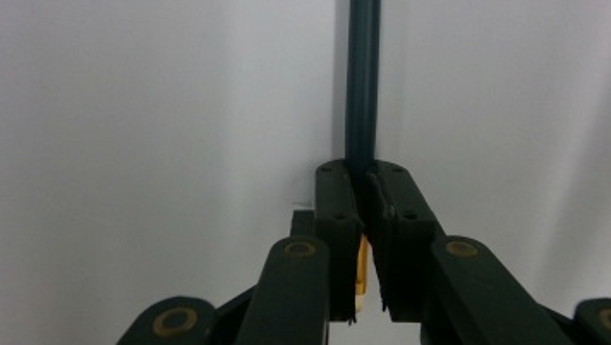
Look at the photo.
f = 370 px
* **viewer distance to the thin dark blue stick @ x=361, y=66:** 3.6 inches
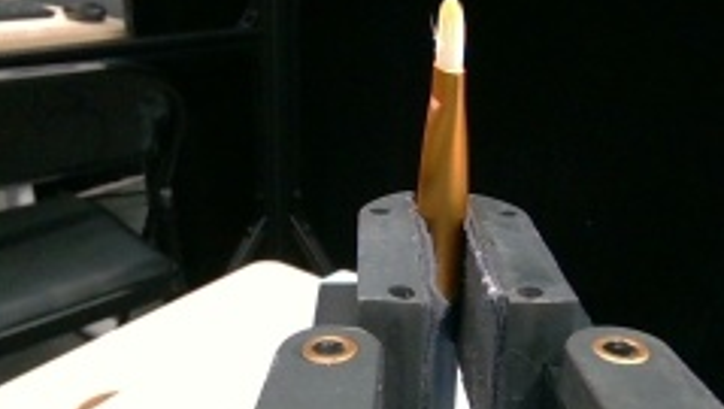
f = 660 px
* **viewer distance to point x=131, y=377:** 19.7 inches
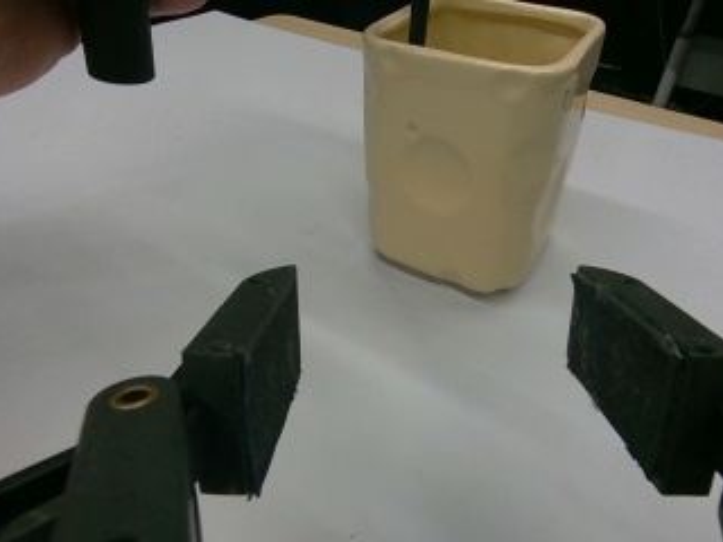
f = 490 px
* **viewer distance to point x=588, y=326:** 3.6 inches
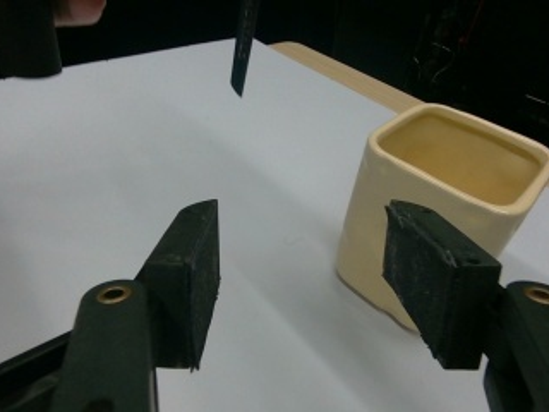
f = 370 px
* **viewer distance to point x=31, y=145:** 14.0 inches
